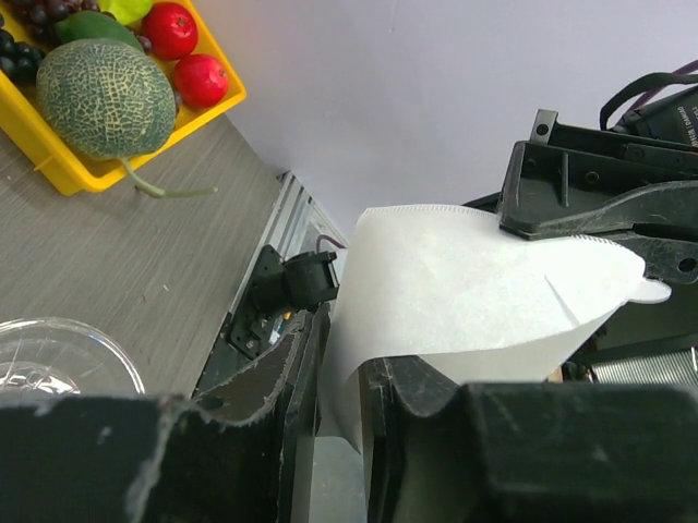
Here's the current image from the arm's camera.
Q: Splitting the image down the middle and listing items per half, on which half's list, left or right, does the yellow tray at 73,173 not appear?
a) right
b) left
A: a) right
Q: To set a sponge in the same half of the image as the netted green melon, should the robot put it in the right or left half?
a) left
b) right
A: a) left
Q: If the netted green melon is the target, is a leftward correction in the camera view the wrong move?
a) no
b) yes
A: a) no
